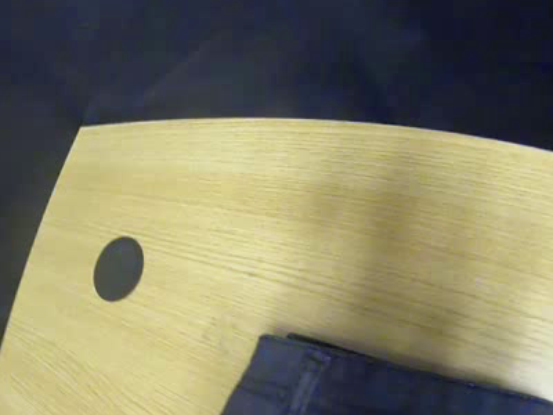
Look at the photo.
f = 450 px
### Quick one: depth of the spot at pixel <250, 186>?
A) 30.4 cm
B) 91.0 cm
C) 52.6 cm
A) 30.4 cm

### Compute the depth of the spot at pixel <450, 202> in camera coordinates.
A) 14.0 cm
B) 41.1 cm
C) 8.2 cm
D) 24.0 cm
D) 24.0 cm

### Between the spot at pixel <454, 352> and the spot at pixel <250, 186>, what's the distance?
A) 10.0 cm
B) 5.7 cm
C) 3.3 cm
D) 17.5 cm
D) 17.5 cm

